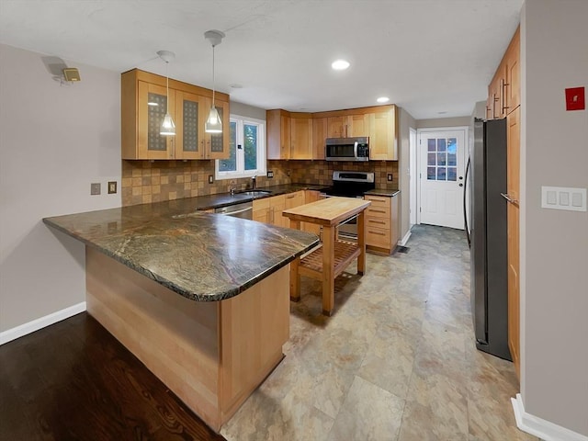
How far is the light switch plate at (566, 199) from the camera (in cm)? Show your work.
Edges: (541, 197), (586, 200)
Physical size: about 21.1 cm
Size in pixels = sqrt((586 - 541)^2 + (200 - 197)^2) = 45 px
Focal length: about 290 px
Depth = focal length * physical size / size in pixels = 290 * 21.1 / 45 = 136.0 cm
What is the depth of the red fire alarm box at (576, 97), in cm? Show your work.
Edges: (575, 87), (575, 110)
Physical size: about 10.6 cm
Size in pixels = 110 - 87 = 23 px
Depth = focal length * physical size / size in pixels = 290 * 10.6 / 23 = 133.7 cm
